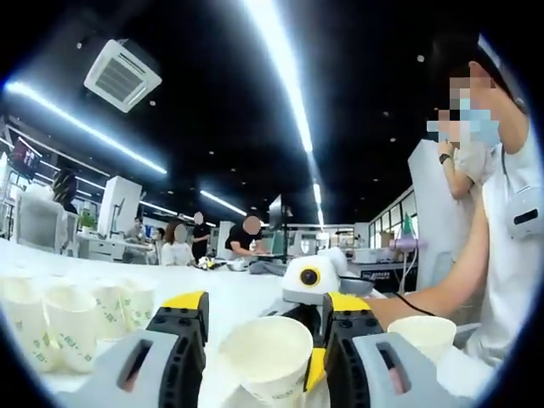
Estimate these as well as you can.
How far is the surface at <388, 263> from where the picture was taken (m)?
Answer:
About 2.420 m
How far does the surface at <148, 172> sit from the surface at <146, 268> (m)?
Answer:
About 4.273 m
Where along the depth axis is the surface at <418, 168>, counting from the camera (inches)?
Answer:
About 83.2 in
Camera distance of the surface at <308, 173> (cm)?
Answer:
About 380.3 cm
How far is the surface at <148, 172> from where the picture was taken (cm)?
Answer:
About 390.2 cm
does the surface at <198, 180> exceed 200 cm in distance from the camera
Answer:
Yes
